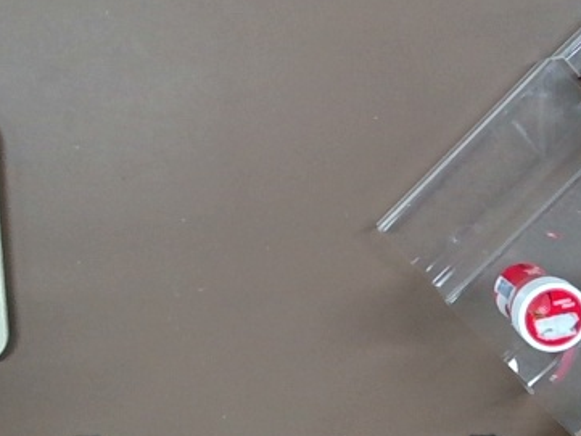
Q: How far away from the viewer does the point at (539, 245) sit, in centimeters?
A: 59.2 centimeters.
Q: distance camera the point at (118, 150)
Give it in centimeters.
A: 63.1 centimeters.
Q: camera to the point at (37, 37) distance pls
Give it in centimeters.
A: 62.5 centimeters.
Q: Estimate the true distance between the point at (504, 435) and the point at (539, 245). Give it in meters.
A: 0.198 meters.
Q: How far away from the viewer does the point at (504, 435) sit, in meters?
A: 0.632 meters.
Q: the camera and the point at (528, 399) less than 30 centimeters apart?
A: Nope.
